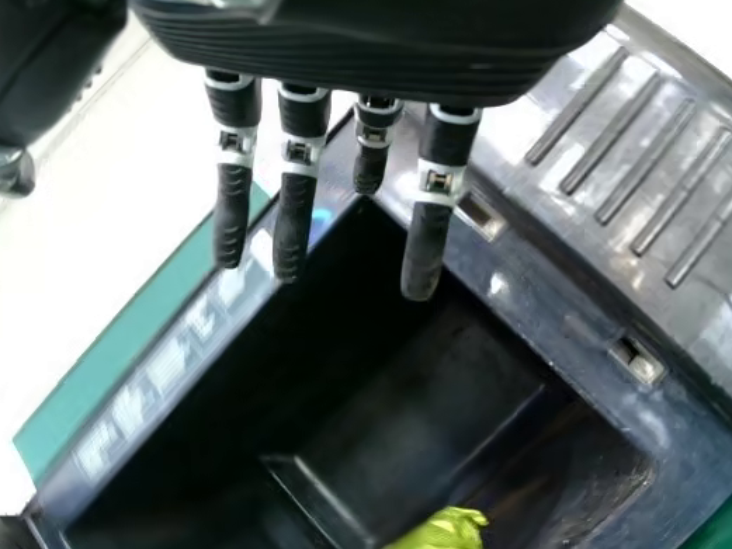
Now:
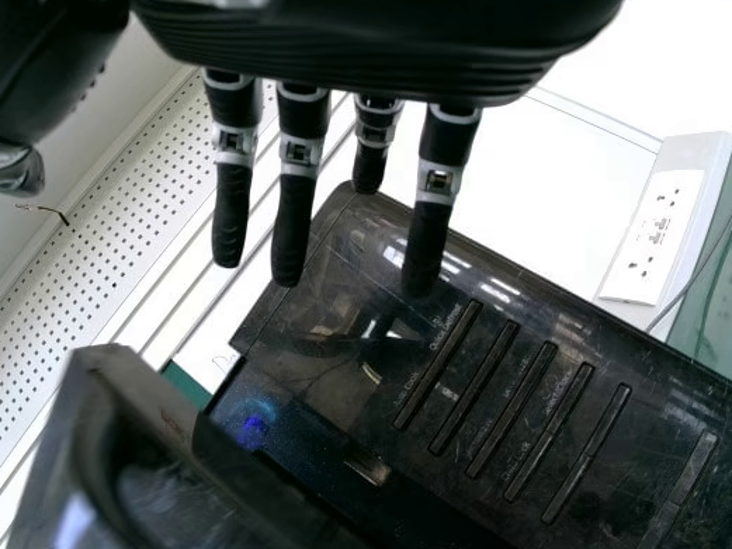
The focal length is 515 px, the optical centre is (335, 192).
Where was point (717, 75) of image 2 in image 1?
out of view
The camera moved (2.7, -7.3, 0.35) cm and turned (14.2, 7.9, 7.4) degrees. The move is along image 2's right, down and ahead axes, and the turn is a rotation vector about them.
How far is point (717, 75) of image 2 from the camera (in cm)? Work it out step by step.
Same point in image 1: out of view, so can't triangulate
Estimated depth ~ 70.0 cm
